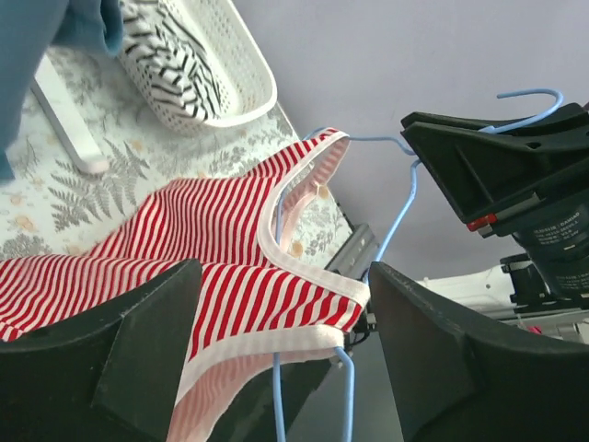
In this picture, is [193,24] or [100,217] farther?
[193,24]

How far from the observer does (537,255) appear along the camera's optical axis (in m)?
0.277

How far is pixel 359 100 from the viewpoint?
746 mm

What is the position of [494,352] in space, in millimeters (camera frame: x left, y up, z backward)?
(-35, -22, -61)

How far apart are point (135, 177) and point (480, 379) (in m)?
0.509

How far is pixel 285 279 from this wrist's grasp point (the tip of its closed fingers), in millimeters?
68

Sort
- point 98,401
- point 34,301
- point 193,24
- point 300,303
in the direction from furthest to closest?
point 193,24
point 34,301
point 300,303
point 98,401

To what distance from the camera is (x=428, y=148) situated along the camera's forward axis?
0.823 ft

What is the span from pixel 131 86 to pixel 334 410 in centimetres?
63.0

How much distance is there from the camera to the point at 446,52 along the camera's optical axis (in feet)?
2.075

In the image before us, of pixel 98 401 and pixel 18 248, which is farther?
pixel 18 248

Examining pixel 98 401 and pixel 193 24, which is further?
pixel 193 24

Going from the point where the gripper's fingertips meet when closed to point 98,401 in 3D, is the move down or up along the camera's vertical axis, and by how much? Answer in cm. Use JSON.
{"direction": "down", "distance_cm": 1.7}

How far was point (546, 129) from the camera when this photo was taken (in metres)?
0.242

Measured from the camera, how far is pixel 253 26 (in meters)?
0.786

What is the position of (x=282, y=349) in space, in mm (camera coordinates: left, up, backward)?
(3, -65, -189)

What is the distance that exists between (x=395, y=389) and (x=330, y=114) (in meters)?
0.738

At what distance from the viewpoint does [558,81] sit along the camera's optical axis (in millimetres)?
574

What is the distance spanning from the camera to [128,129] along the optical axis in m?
0.514

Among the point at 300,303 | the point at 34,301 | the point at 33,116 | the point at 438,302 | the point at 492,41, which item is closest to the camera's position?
the point at 438,302

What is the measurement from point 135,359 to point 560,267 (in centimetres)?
31.2

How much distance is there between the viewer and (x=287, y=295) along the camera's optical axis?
0.208 m

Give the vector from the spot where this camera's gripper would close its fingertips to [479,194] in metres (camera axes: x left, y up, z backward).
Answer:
(-0.139, 0.039, -0.108)

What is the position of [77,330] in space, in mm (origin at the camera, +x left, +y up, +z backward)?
(44, -22, -76)

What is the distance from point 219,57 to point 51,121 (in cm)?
34.2

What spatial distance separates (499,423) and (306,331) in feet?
0.438

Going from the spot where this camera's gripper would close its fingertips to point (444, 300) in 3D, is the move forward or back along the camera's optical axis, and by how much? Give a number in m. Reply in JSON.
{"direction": "back", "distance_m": 0.051}
